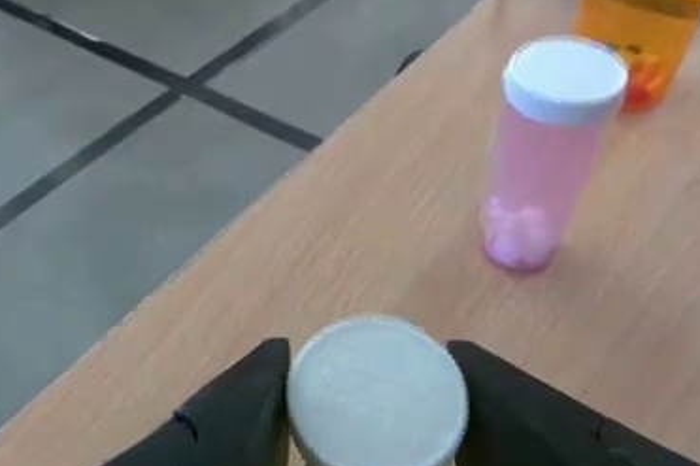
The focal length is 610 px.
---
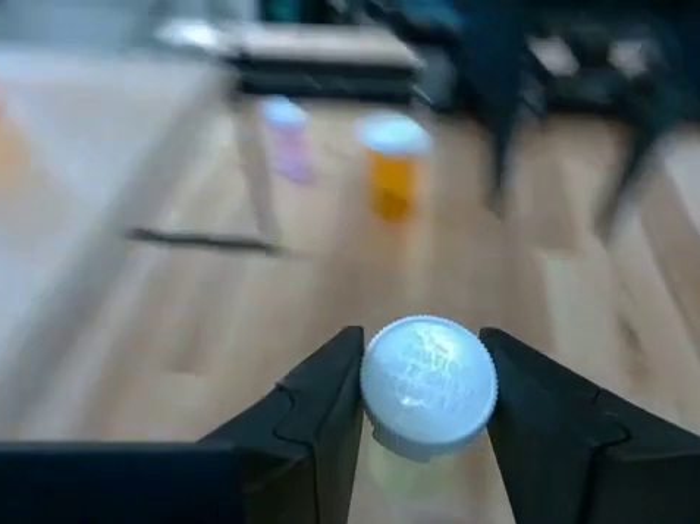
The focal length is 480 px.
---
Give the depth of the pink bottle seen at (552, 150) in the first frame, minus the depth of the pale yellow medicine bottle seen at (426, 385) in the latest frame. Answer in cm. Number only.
5.9
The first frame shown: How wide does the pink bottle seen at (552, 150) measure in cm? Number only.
2.6
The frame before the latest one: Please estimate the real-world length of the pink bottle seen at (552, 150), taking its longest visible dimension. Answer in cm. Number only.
6.3
